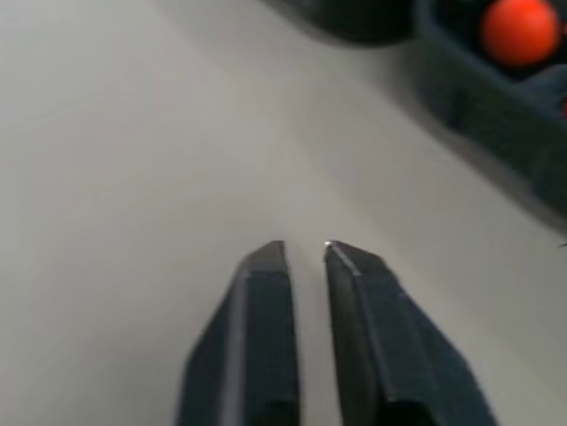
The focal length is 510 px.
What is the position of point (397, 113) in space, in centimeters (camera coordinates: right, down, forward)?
(3.5, -3.1, 15.9)

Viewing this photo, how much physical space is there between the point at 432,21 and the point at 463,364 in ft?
0.355

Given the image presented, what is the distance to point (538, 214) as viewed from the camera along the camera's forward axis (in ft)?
0.439

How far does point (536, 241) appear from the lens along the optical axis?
12.9cm

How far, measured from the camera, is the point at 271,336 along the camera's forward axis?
0.065 meters

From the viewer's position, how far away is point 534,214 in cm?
13.4

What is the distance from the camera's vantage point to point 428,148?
0.150 meters

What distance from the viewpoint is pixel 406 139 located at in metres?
0.153

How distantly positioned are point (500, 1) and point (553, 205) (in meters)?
0.063

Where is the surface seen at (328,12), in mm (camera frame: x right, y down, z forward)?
(15, -66, 170)

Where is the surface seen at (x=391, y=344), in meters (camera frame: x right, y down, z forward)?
(0.014, 0.017, 0.065)

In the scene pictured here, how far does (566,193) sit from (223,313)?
3.70 inches

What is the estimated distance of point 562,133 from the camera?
11.8 centimetres

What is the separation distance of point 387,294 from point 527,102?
7.5cm

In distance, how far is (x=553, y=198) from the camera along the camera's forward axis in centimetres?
12.8

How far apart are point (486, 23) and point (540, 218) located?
0.197 ft

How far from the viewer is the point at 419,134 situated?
154 millimetres
